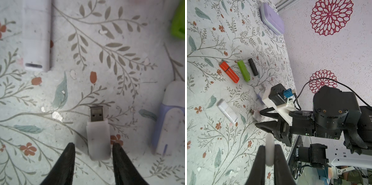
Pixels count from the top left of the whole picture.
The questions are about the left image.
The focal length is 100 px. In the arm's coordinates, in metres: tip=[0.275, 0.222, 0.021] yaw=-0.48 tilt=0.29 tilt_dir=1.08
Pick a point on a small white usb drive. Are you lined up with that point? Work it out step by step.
Small white usb drive: at (98, 137)
Where the gripper would land: (94, 148)
Error right in the picture ≈ 0.003 m
Error up in the picture ≈ 0.011 m
Picture right, in the arm's axes = (cos(yaw), sin(yaw)) = (cos(-0.48), sin(-0.48)) = (0.887, -0.462)
Picture up, in the arm's axes = (-sin(yaw), cos(yaw)) = (0.462, 0.887)
Move = error right × picture right + error up × picture up = 0.003 × (0.887, -0.462) + 0.011 × (0.462, 0.887) = (0.008, 0.008) m
Target = tip + move = (0.275, 0.222) + (0.008, 0.008) = (0.283, 0.230) m
Length of the move = √(0.008² + 0.008²) = 0.011 m
Lined up (within 0.02 m)? 0.011 < 0.02, so yes
